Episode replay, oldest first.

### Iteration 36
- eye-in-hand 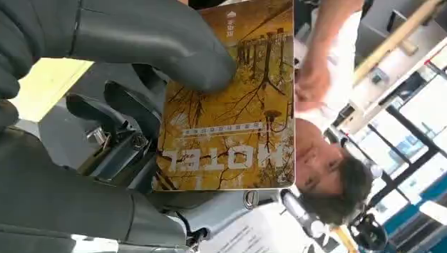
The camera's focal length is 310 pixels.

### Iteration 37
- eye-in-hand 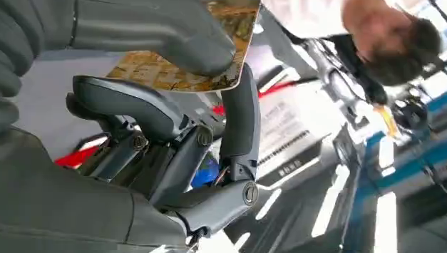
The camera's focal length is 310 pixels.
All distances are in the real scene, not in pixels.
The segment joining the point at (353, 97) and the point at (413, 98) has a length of 1.5 ft.
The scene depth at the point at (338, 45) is 6.1 ft.
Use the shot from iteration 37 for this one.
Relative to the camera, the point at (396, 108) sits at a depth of 6.4 ft.
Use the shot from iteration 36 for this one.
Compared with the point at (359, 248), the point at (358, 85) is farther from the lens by 2.6 ft.
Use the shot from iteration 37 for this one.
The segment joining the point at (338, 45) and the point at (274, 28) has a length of 5.6 ft.
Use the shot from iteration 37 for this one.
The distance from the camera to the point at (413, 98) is 6.3 ft.
